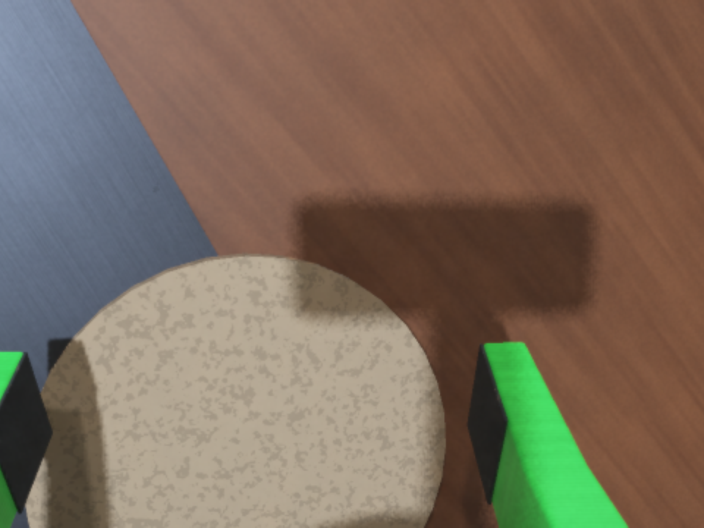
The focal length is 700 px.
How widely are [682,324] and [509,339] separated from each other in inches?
1.91

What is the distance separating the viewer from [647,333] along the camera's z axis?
0.593 feet

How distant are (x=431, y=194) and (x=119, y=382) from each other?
7.9 cm

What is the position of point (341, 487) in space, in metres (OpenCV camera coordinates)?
(-0.003, 0.051, 0.159)

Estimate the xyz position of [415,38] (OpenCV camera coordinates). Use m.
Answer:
(0.014, -0.048, 0.151)

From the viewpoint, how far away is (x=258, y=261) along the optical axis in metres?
0.145

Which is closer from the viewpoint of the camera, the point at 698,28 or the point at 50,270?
the point at 50,270

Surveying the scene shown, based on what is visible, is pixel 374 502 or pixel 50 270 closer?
pixel 50 270

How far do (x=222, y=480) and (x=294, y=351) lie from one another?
32 mm

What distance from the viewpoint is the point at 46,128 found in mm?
133

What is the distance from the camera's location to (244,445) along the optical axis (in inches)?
5.94

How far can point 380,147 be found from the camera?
6.02 inches

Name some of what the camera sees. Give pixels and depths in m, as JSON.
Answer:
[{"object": "coaster", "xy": [241, 407], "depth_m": 0.149}]

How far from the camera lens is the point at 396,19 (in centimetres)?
14.9

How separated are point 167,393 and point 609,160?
11.5 cm

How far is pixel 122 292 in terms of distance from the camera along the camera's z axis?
0.142 m

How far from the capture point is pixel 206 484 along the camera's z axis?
0.492 ft
